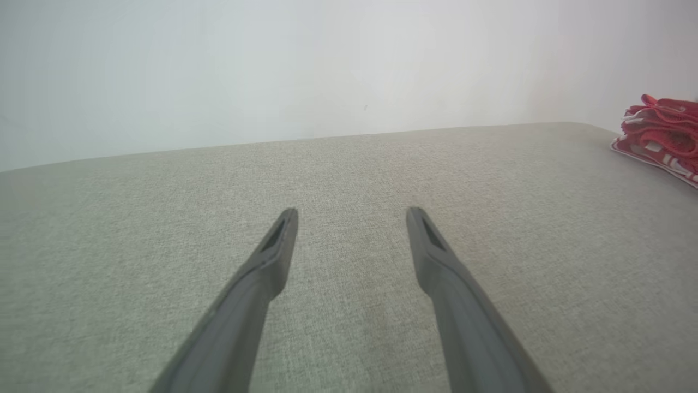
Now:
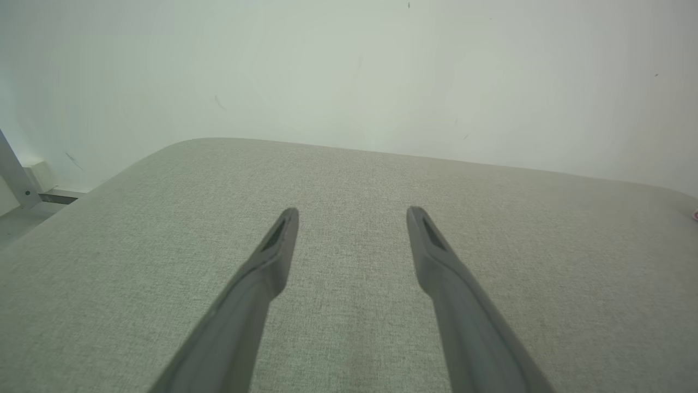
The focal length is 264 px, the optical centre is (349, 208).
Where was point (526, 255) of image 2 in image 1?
[464, 265]
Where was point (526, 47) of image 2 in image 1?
out of view
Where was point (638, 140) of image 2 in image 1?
[533, 79]
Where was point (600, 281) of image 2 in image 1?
[564, 276]
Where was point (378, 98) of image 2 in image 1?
[244, 73]
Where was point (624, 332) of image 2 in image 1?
[619, 353]
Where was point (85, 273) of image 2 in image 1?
out of view
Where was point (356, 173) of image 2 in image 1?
[205, 186]
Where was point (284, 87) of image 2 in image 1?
[103, 77]
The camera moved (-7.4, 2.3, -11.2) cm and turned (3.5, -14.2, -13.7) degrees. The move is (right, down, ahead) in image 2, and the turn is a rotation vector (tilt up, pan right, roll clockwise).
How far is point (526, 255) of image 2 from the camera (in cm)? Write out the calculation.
Same point in image 1: (464, 265)
Lens distortion: small
Without the rotation = (464, 265) rotated by (-3.5, 14.2, 13.7) degrees = (533, 331)
Disparity in y = 331 - 255 = 76 px
Pixels from centre = 331 - 208 = 123 px
Depth = (focal length * move down - pixels from centre * move ahead) / disparity = (264 * 2.3 - 123 * (-11.2)) / 76 = (607.2 - (-1377.6)) / 76 = 1984.8 / 76 = 26.1 cm
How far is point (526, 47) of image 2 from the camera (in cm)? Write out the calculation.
Same point in image 1: out of view, so can't triangulate
Depth by eye ≈ 52.9 cm
